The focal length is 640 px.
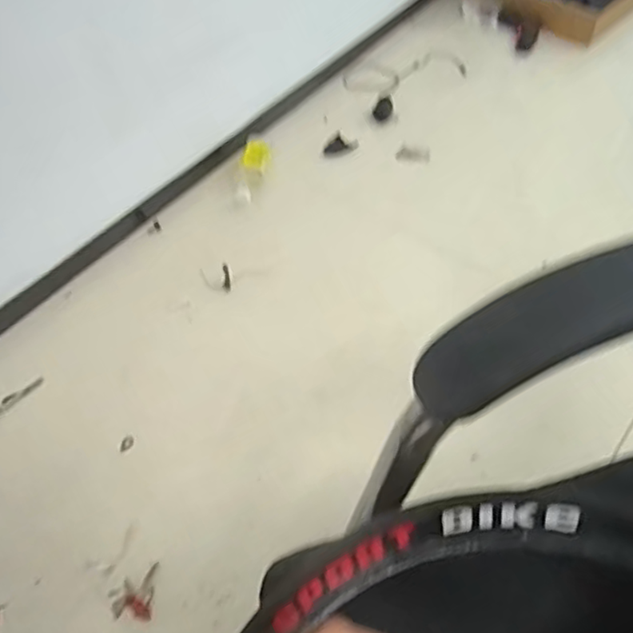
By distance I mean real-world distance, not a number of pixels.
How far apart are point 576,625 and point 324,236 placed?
35.93 inches

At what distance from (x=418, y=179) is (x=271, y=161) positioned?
310mm

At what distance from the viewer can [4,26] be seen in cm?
71.7

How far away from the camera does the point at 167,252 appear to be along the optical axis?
1.19 meters

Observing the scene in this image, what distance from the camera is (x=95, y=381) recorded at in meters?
1.04

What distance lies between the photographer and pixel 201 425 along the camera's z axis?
3.229 feet

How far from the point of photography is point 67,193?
98.3 cm

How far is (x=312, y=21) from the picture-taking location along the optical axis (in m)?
1.41

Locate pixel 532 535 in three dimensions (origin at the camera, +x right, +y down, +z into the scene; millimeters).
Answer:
(119, 120, 349)

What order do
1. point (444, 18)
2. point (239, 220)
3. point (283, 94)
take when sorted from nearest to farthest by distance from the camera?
point (239, 220) < point (283, 94) < point (444, 18)

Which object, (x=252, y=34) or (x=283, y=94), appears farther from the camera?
(x=283, y=94)

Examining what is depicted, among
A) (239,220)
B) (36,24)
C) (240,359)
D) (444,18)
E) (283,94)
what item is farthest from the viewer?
(444,18)

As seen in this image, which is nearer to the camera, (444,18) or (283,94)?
(283,94)

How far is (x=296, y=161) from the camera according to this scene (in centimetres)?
137.1

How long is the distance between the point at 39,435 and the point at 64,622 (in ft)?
0.94

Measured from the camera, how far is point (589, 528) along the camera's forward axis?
336mm

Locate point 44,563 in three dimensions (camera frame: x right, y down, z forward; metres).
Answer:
(-0.374, 0.339, 0.874)

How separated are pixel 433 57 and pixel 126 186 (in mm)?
879

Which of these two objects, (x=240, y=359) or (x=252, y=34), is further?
(x=252, y=34)

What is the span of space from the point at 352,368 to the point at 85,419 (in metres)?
0.43

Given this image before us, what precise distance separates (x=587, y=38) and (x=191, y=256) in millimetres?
1153

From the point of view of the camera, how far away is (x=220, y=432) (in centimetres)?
97.5

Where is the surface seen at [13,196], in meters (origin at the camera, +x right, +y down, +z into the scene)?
(-0.438, -0.174, 0.918)
